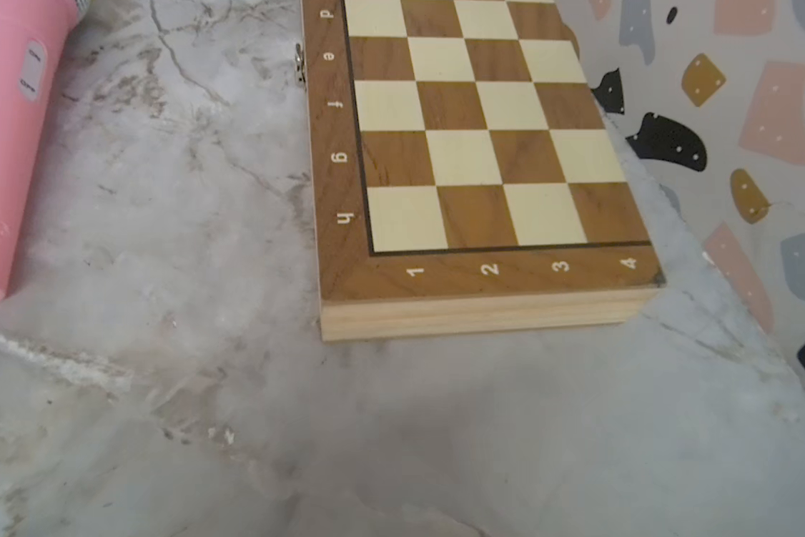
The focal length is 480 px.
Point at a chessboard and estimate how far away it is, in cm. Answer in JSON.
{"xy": [481, 227], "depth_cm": 17.0}
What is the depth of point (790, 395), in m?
0.188
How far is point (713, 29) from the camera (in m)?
0.243
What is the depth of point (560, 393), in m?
0.179
